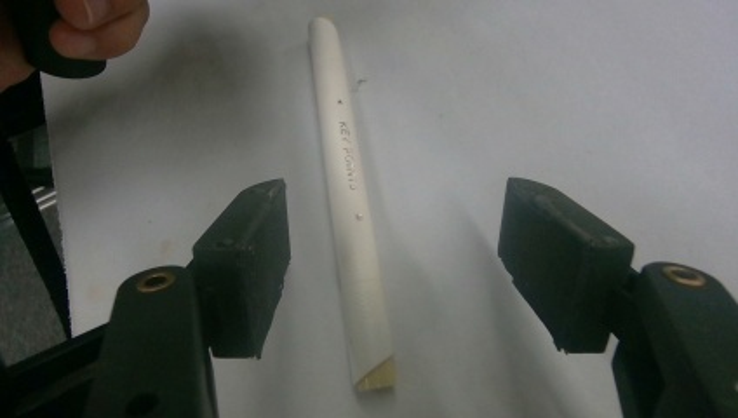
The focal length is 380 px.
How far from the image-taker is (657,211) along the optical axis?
0.114 m

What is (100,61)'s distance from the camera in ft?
0.478

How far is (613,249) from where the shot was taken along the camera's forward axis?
6.8 cm

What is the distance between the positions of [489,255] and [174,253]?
0.352 feet

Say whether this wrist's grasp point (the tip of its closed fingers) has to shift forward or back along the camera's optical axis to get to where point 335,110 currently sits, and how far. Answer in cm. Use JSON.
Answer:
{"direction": "forward", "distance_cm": 2.4}

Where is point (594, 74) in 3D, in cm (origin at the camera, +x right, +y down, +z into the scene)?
(8.5, -5.1, 14.1)

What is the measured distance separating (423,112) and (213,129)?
0.283ft

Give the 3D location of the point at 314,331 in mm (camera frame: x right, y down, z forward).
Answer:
(-16, 36, 113)

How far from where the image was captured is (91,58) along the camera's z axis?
5.38 inches

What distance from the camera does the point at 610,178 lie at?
121mm

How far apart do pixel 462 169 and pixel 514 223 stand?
0.138 feet

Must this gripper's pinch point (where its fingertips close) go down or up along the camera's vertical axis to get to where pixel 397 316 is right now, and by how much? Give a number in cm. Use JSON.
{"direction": "down", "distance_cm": 2.3}

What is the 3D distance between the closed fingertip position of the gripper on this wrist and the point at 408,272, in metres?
0.013

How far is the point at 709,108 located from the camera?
0.417 ft

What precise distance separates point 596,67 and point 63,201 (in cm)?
21.5

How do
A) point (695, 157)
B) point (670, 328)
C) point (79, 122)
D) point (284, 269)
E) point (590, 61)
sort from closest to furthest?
point (670, 328) → point (284, 269) → point (695, 157) → point (590, 61) → point (79, 122)

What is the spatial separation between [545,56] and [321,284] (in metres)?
0.123

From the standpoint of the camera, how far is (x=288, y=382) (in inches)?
4.25

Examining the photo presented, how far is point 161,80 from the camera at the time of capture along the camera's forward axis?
0.175 m

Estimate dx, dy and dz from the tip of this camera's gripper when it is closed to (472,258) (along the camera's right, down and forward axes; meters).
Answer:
(0.023, 0.007, 0.004)

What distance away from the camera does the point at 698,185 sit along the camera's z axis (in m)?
0.116

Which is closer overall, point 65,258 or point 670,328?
point 670,328

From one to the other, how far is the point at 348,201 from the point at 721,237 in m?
0.109

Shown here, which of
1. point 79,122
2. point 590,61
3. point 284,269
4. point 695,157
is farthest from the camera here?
point 79,122

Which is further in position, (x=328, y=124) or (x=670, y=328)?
(x=328, y=124)

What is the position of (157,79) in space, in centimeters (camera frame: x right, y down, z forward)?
(-9.8, -6.1, 17.5)

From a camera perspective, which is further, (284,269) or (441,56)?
(441,56)
